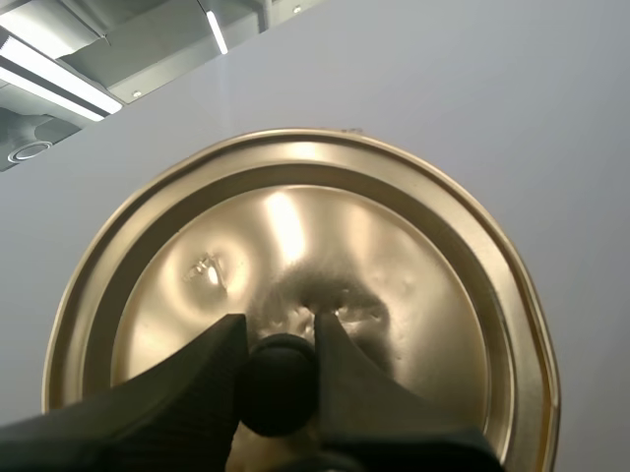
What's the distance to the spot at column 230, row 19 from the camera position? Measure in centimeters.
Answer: 274.0 centimeters.
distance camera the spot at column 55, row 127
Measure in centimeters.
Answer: 341.6 centimeters.
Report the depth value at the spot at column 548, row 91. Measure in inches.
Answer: 15.2 inches.
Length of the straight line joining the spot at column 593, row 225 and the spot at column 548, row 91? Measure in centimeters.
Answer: 15.0 centimeters.
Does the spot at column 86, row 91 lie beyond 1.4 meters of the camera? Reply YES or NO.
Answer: YES.
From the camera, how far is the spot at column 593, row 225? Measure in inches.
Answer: 16.0 inches.
